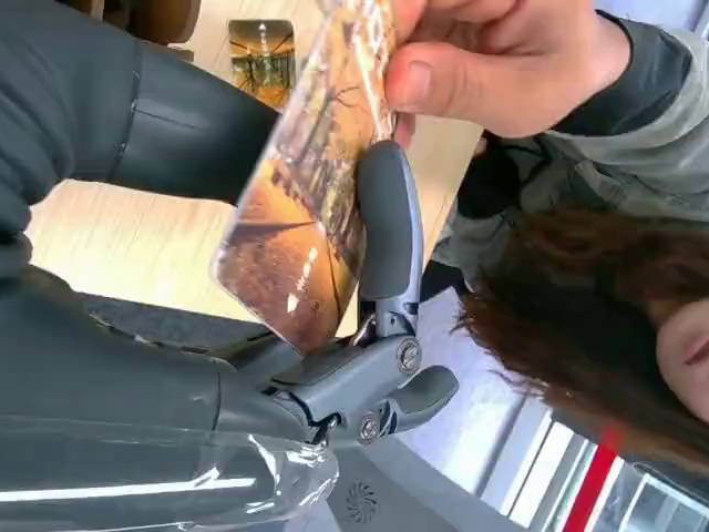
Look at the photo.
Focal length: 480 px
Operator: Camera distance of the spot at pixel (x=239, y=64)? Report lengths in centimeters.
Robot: roughly 34.1 cm
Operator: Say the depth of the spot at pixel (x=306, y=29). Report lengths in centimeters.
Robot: roughly 37.3 cm
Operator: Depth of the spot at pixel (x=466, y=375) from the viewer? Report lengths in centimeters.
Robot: roughly 206.4 cm
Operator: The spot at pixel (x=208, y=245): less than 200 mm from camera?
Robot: no
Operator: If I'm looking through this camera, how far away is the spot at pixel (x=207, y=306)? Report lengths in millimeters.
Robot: roughly 382 mm
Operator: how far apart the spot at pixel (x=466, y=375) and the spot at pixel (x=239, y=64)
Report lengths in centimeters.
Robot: roughly 191.7 cm
